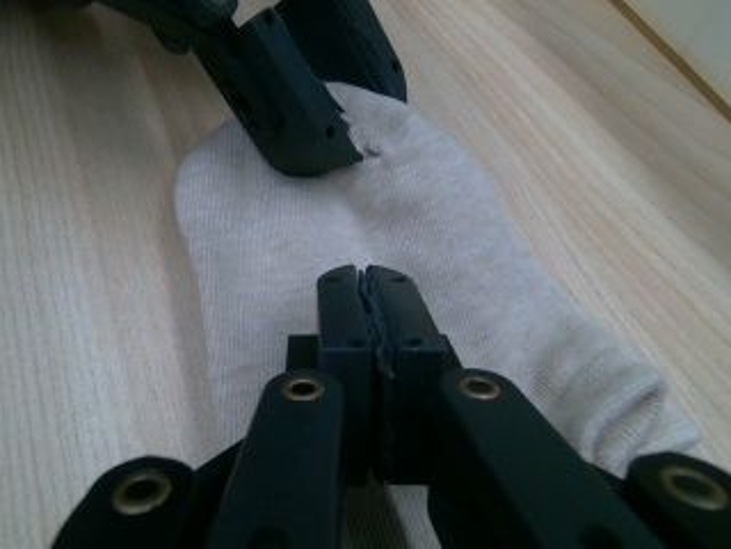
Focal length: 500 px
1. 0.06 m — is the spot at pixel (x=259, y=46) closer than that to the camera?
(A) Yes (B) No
(B)
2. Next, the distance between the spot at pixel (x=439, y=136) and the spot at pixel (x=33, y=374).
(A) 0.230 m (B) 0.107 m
(B)
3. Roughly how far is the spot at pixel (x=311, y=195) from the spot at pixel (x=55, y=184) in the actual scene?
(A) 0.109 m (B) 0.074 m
(B)
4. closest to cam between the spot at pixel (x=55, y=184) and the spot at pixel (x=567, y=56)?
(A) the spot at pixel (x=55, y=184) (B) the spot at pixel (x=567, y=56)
(A)
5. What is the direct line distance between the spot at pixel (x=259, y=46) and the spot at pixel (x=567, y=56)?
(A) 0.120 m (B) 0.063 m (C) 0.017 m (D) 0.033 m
(A)
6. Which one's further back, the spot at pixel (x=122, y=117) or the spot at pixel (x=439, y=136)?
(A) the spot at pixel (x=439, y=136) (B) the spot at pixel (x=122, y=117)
(B)
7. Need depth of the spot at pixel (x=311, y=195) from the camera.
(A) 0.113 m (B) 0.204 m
(A)
